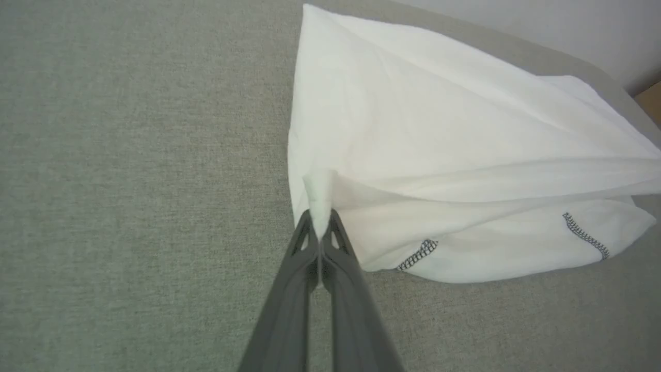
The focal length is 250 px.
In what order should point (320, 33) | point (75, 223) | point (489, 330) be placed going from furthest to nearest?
point (320, 33) > point (489, 330) > point (75, 223)

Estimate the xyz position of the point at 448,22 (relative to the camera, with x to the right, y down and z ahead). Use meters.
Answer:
(0.157, -0.205, 0.323)

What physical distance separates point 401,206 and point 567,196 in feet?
0.481

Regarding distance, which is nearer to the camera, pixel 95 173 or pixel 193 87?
pixel 95 173

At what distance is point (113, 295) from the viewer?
4.36 inches

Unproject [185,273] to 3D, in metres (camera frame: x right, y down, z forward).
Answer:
(-0.070, 0.046, 0.123)

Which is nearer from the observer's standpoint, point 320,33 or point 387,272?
point 387,272

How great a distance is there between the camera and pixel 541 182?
7.25 inches

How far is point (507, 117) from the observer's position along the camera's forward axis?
208mm

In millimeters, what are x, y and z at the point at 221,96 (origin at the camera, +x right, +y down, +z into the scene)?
(-68, -53, 161)

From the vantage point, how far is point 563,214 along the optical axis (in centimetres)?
18.7

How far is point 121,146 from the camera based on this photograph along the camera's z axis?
0.438ft

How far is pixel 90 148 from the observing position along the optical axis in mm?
129

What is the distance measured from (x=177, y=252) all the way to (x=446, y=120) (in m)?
0.192

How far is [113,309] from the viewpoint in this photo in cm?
10.9

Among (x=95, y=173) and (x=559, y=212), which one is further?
(x=559, y=212)

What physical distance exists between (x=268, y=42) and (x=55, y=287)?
191 mm

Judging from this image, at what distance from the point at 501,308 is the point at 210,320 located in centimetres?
16.9

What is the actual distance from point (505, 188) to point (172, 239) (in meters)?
0.207

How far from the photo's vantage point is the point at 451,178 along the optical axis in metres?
0.162

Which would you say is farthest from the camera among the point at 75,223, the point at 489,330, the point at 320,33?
the point at 320,33

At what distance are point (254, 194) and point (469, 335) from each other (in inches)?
5.82

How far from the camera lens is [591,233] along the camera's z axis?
189 mm
